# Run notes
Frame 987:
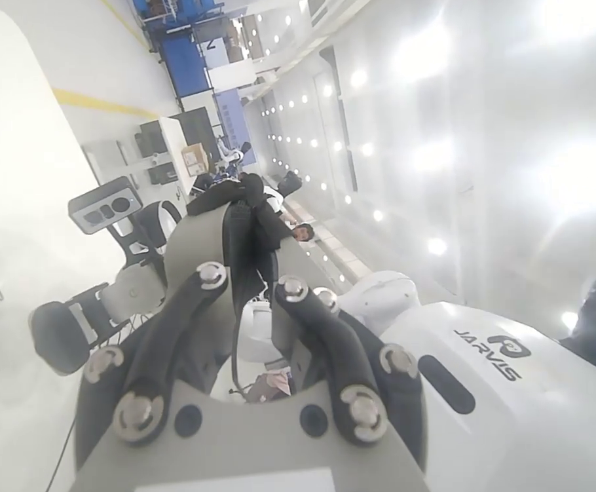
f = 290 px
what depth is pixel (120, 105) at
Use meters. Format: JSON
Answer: {"value_m": 2.61}
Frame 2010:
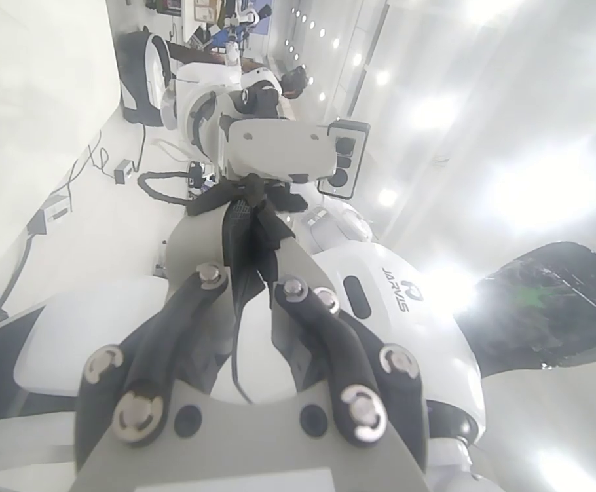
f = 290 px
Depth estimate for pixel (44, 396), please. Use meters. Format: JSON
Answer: {"value_m": 0.38}
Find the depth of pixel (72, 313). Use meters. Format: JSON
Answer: {"value_m": 0.41}
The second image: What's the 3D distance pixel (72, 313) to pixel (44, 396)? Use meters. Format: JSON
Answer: {"value_m": 0.11}
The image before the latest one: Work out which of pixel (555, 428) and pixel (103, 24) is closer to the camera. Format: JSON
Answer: {"value": "pixel (555, 428)"}
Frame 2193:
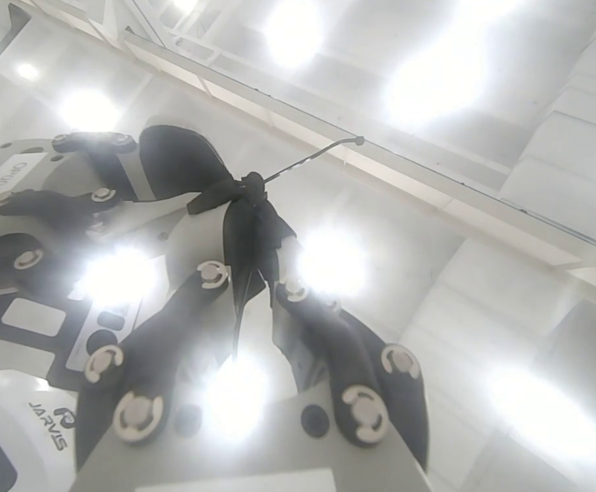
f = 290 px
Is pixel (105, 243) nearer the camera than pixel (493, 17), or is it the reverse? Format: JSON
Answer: {"value": "pixel (105, 243)"}
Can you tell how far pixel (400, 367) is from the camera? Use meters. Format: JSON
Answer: {"value_m": 0.09}
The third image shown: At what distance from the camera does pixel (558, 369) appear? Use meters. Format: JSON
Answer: {"value_m": 2.37}
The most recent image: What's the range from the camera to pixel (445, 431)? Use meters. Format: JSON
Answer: {"value_m": 2.33}
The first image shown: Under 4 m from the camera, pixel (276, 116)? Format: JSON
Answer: {"value": false}
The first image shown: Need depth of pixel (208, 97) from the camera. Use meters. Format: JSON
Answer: {"value_m": 5.47}
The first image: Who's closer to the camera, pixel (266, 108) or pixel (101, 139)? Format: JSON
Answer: {"value": "pixel (101, 139)"}
